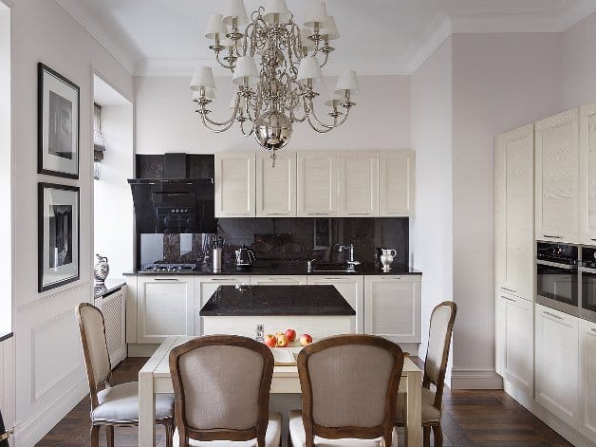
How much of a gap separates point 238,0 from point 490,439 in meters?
3.02

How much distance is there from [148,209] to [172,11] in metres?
2.11

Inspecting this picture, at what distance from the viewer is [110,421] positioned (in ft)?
8.90

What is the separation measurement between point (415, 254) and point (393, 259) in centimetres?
23

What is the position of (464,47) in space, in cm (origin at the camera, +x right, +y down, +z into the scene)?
(136, -144, 449)

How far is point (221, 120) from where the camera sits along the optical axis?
5.78m

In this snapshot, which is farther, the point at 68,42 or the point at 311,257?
the point at 311,257

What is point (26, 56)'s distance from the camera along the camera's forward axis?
3.16 metres

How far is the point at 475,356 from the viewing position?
14.8 ft

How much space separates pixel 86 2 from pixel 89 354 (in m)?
2.70

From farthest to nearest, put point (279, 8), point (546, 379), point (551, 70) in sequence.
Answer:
1. point (551, 70)
2. point (546, 379)
3. point (279, 8)

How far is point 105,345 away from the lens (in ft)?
9.90

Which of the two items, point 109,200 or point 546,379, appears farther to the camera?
point 109,200

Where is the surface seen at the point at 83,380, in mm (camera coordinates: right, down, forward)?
(-1682, 1230, 4172)

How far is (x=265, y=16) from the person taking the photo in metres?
2.73

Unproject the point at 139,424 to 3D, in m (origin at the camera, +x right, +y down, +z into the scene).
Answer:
(-0.73, 0.93, 2.46)

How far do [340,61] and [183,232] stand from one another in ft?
8.07

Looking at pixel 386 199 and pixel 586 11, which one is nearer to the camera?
pixel 586 11

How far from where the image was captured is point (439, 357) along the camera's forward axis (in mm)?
2941

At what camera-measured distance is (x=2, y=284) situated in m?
2.94

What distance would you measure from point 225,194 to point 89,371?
3099 mm

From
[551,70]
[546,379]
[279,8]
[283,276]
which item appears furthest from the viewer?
[283,276]

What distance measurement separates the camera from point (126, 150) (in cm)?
569
